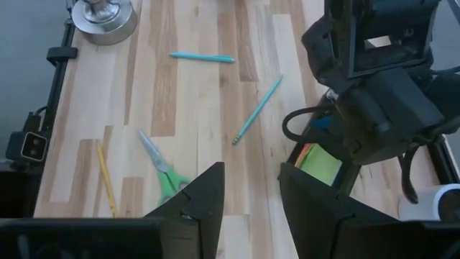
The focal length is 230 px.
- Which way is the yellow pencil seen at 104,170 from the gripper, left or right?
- Should be left.
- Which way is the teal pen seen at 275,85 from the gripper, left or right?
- Should be right.
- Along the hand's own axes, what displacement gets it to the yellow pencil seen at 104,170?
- It's 23.7 centimetres left, 15.6 centimetres down and 26.8 centimetres forward in the gripper's frame.
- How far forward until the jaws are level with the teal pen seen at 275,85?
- 39.6 centimetres along the approach axis.
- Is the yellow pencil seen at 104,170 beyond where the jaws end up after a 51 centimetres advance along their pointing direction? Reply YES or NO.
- NO.
